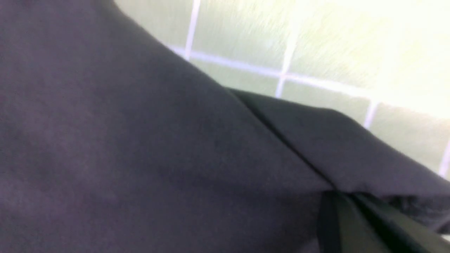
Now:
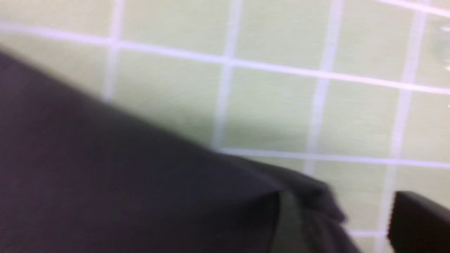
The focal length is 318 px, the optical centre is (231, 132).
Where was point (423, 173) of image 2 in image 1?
out of view
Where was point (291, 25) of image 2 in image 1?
out of view
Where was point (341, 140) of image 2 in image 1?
out of view
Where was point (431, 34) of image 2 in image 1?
out of view
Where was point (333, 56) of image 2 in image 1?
out of view
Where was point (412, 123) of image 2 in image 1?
out of view
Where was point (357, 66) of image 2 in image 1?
out of view
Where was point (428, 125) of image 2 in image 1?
out of view
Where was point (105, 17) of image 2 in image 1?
out of view
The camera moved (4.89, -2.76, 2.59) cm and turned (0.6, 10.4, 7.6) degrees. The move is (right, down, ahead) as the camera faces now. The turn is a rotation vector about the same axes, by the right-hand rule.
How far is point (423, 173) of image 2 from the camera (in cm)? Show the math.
Same point in image 1: out of view, so can't triangulate
Depth ≈ 17.6 cm
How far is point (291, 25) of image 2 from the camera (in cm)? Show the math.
Same point in image 1: out of view, so can't triangulate
Depth ≈ 14.7 cm
